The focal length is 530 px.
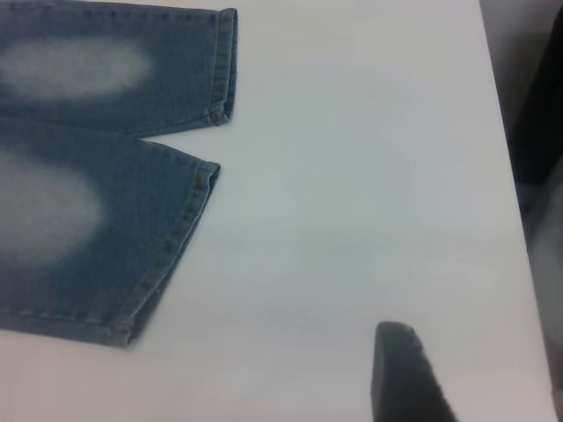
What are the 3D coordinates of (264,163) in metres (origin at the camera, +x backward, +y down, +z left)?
(-0.507, -0.050, 0.012)

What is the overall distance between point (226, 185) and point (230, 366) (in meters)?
0.170

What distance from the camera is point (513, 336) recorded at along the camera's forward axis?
404 millimetres

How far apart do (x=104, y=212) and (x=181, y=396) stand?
0.615 ft

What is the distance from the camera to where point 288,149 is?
0.514 metres

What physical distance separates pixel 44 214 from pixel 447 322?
0.362 meters

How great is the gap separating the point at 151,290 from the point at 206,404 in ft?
0.348

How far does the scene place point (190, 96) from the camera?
549mm

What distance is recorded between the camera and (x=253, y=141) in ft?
1.710

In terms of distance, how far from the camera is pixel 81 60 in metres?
0.585

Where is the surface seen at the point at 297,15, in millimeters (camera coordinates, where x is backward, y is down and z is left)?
(-614, -229, -24)

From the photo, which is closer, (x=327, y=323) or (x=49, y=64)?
(x=327, y=323)

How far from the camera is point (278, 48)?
58.6 centimetres

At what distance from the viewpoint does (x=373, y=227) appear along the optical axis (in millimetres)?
463

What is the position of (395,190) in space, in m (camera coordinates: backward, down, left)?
(-0.481, -0.023, -0.107)

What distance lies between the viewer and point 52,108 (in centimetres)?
55.2

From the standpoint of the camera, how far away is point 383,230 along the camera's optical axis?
46.0 cm

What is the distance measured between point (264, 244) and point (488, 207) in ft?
0.645

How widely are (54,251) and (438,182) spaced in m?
0.345

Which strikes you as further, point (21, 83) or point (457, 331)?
point (21, 83)
